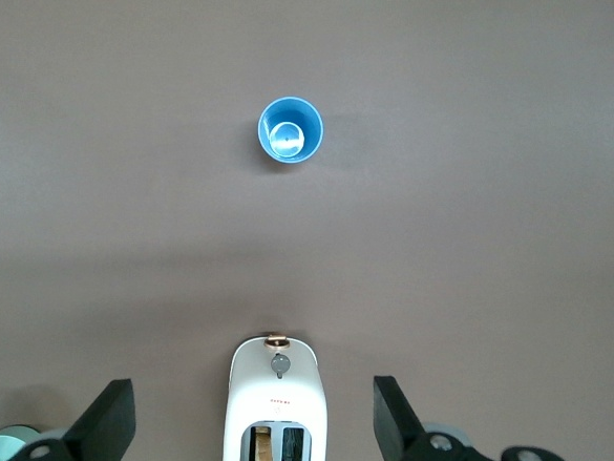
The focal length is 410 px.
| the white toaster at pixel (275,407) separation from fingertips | 14.3 inches. |
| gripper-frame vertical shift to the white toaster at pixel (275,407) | Down 7.4 inches. |
